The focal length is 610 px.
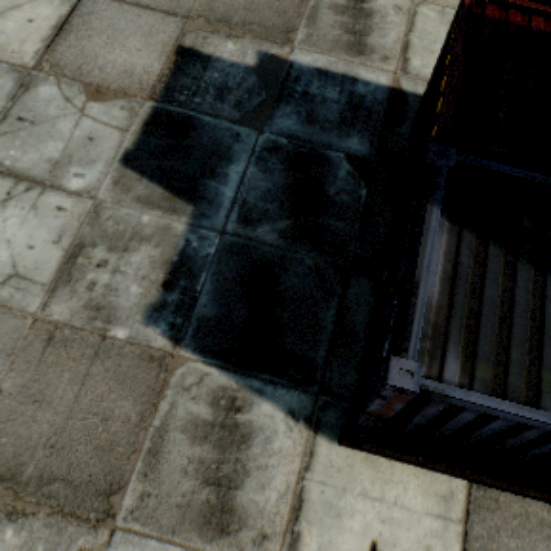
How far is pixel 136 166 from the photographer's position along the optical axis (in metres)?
9.42

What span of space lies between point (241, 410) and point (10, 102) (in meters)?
6.12

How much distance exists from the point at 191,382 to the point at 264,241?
2.25m

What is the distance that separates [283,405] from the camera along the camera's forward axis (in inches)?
318

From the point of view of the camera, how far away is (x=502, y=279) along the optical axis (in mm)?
5727

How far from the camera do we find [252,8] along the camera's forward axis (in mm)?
10939

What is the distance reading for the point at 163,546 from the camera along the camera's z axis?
7392 millimetres

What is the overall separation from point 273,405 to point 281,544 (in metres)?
1.57

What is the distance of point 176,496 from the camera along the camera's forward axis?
7601 mm

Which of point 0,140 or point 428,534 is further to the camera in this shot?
point 0,140

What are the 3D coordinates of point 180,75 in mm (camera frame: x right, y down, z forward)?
(-1592, -3441, 10197)

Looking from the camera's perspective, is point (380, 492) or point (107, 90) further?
point (107, 90)

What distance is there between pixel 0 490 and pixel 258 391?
10.3ft

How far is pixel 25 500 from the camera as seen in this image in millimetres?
7529

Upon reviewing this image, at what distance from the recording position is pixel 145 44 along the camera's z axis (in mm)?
10429

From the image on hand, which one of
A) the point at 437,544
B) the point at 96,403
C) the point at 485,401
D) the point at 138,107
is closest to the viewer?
the point at 485,401

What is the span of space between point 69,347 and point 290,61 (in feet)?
19.5

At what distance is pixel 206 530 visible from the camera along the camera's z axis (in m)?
7.47

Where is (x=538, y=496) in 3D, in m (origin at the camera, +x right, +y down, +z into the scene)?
(3.22, 2.64, 7.52)

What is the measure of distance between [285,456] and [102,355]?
2.68 metres

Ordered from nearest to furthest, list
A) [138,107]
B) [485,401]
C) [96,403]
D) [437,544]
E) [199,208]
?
[485,401] < [437,544] < [96,403] < [199,208] < [138,107]

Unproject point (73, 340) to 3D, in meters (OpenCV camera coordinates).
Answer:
(-2.59, 0.79, 8.30)

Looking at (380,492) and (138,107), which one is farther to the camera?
(138,107)
